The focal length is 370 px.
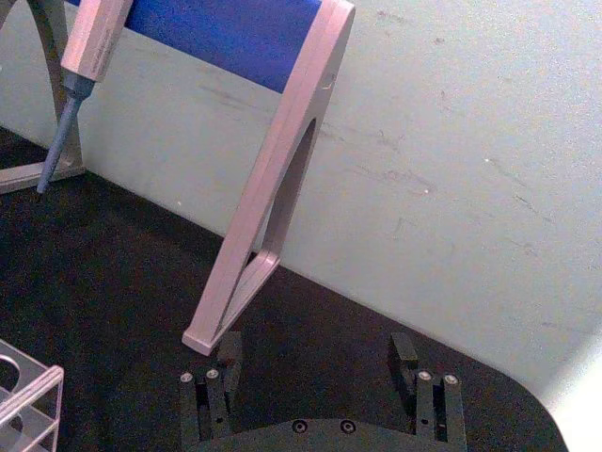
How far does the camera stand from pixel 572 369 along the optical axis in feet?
1.31

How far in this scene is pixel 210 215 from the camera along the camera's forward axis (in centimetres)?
46.8

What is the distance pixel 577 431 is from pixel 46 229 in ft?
2.00

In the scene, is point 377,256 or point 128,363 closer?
point 128,363

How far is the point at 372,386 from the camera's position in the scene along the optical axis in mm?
330

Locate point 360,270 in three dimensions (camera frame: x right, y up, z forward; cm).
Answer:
(7.2, -5.2, 43.1)

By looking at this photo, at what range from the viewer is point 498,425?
34.3 centimetres

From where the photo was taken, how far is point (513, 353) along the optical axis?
0.41 m

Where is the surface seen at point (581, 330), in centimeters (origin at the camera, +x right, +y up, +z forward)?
(29.7, -10.9, 38.5)

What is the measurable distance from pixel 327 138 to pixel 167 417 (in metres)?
0.29

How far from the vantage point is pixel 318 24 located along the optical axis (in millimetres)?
245

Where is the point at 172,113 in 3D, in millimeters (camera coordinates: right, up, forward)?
(-149, 133, 435)

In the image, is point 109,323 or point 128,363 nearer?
point 128,363

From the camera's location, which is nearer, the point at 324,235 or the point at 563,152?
the point at 563,152

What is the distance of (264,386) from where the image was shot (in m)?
0.29

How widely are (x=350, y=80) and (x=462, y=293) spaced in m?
0.26

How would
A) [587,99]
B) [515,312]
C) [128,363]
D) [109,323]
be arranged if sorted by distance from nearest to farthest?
1. [128,363]
2. [109,323]
3. [587,99]
4. [515,312]

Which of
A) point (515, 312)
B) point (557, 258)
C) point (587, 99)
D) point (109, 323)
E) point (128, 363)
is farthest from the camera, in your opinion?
point (515, 312)

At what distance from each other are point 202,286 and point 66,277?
0.385 feet

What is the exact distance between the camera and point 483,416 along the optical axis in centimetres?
34.6

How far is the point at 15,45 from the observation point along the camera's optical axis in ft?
1.53

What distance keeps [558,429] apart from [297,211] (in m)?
0.35

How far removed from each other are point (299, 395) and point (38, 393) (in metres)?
0.19
